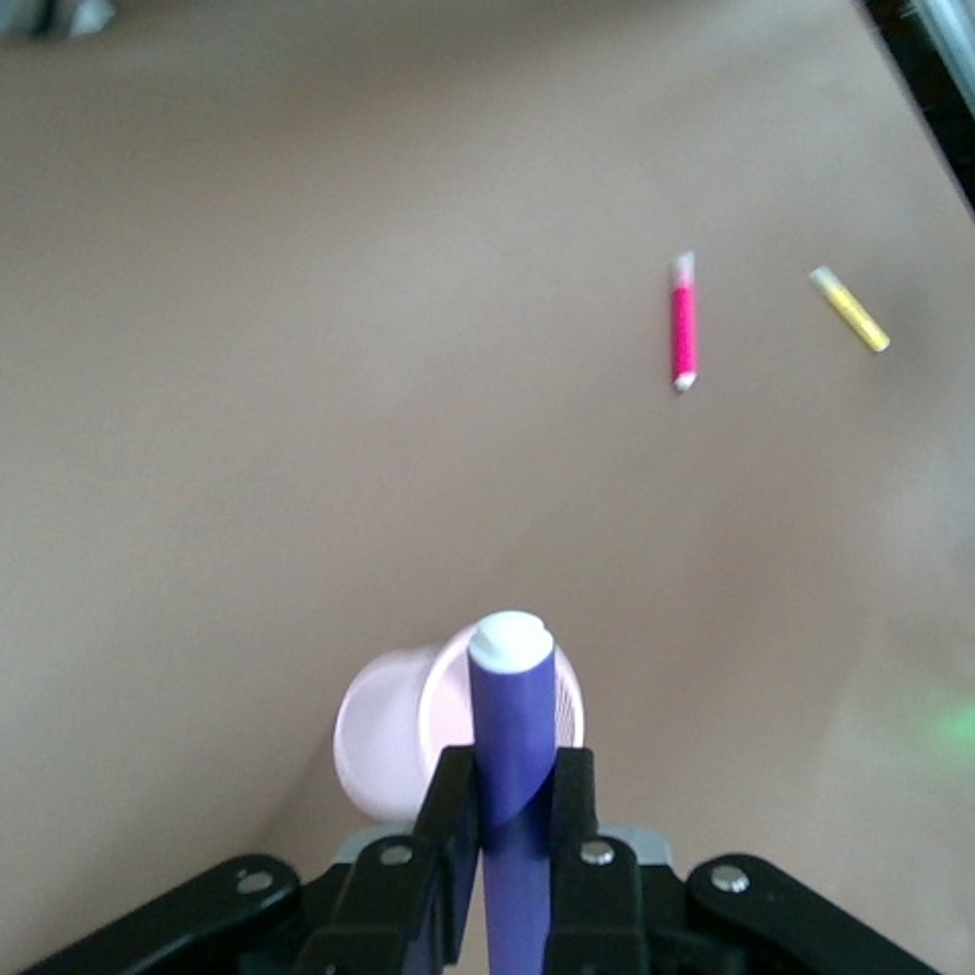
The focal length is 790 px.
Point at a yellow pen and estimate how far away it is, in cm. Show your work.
Position in the image: (837, 295)
Edge pixels: (817, 270), (885, 349)
Size in the image = sqrt((885 - 817)^2 + (349 - 270)^2) = 104 px
True size: about 10.6 cm
Distance from the camera = focal length * true size / size in the image = 790 * 10.6 / 104 = 80.5 cm
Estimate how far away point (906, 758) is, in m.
0.649
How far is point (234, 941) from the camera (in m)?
0.102
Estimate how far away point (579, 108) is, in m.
0.615
